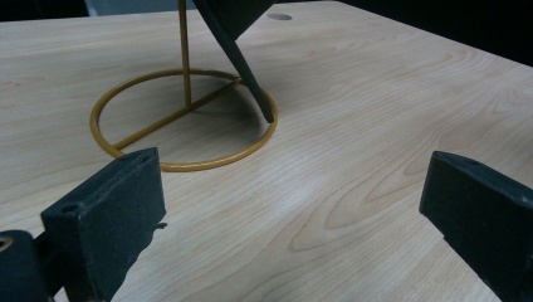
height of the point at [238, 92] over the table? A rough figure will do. Approx. 0 centimetres.
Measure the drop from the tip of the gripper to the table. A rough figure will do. Approx. 6 centimetres.
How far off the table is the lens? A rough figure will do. Approx. 14 centimetres.
